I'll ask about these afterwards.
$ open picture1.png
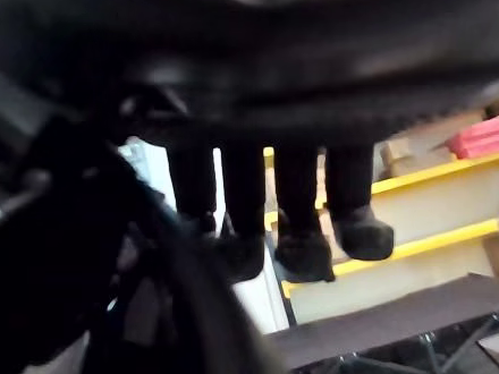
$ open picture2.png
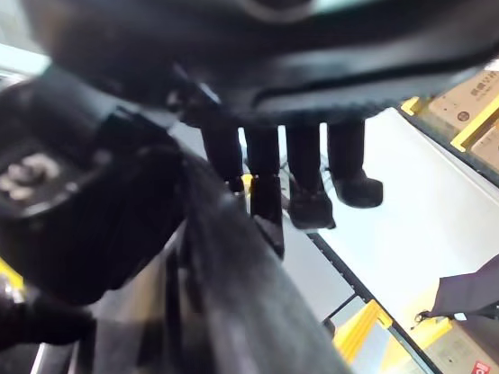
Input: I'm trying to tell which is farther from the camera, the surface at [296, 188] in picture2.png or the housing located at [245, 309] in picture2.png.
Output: The surface at [296, 188] in picture2.png.
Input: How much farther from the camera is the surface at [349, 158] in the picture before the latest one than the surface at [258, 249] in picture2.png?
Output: 45 mm.
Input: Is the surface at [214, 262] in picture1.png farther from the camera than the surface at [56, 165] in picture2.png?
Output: Yes.
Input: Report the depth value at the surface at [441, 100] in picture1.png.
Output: 63 mm.
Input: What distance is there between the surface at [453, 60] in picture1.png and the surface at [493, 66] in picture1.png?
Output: 8 mm.
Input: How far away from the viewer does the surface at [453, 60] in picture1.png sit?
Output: 57 mm.
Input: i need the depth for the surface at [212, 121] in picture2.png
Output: 70 mm.
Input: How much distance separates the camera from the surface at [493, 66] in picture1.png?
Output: 59 mm.
